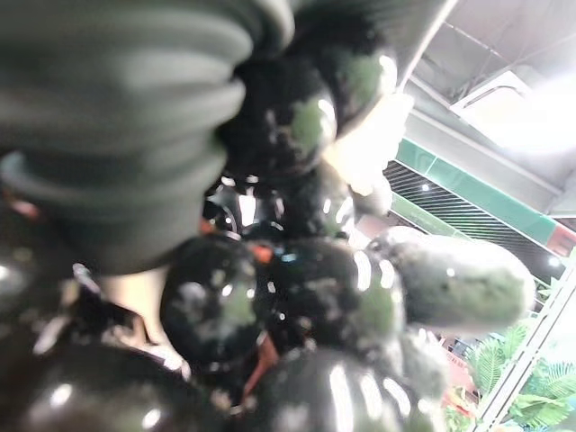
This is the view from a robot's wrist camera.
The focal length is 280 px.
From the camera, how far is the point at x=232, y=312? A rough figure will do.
Around 7 cm.
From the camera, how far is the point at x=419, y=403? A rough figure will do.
Around 7 cm.
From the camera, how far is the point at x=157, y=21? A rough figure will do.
Around 4 cm.
